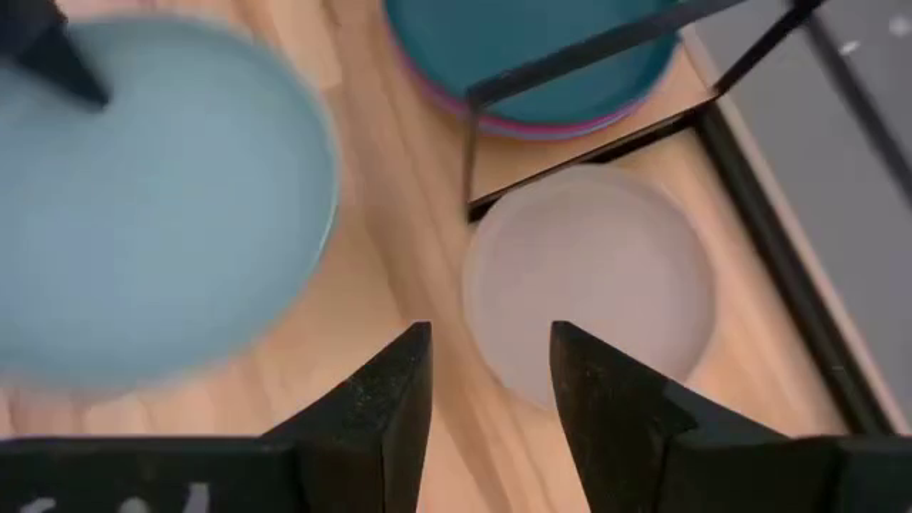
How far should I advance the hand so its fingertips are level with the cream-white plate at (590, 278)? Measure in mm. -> ~230 millimetres.
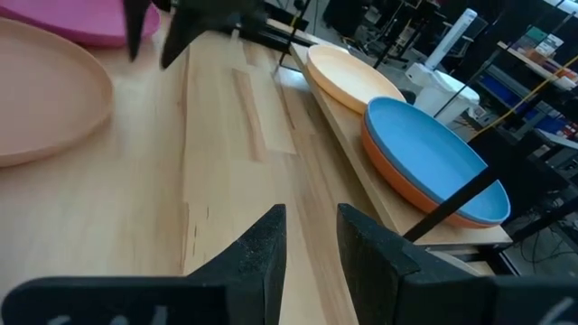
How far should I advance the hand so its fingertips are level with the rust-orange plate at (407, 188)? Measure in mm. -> ~163 millimetres.
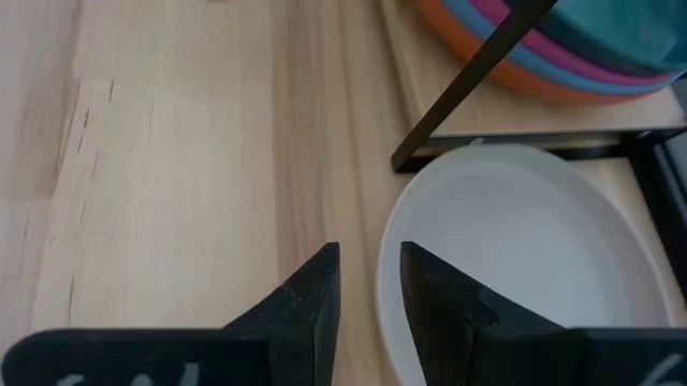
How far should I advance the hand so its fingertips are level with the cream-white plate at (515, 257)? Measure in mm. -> ~98 millimetres.
